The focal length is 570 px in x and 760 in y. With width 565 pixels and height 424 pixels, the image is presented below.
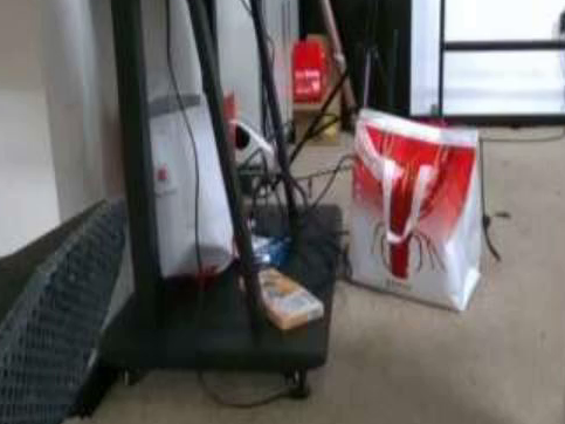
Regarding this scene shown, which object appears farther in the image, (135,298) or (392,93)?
(392,93)

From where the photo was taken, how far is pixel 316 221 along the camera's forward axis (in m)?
1.517

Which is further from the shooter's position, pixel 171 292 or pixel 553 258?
pixel 553 258

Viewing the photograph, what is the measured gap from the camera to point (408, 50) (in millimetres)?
2754

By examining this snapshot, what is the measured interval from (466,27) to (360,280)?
5.888ft

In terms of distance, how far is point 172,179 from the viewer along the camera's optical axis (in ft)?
3.719

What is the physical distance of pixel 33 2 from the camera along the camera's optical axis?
2.869ft

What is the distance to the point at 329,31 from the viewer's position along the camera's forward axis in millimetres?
2727

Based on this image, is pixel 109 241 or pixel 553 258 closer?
pixel 109 241

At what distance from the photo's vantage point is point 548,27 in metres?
2.738

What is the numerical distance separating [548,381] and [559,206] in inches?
35.98

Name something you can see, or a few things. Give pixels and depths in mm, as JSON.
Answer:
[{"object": "black cart", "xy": [215, 319], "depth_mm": 1123}, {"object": "red-and-white shopping bag", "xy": [415, 224], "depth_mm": 1256}]

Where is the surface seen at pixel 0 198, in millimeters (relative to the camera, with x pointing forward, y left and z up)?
(957, 461, 17)

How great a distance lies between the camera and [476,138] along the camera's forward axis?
120.5 cm

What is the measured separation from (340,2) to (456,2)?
0.584m

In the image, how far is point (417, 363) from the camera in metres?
1.117

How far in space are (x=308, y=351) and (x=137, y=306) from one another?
37.9 centimetres

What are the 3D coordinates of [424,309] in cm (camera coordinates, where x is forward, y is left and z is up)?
(128.7, -32.4, -16.6)
